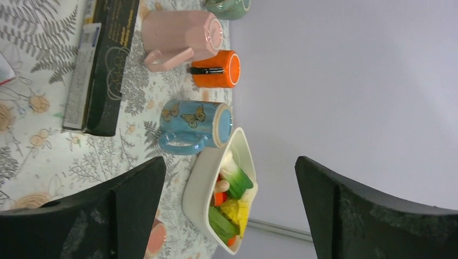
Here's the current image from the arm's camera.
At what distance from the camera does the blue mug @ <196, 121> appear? 41 cm, roughly.
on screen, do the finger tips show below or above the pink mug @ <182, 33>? The finger tips appear below the pink mug @ <182, 33> in the picture.
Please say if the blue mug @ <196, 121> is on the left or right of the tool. left
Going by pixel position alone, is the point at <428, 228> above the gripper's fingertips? No.
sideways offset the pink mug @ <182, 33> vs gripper About 7 cm left, I think.
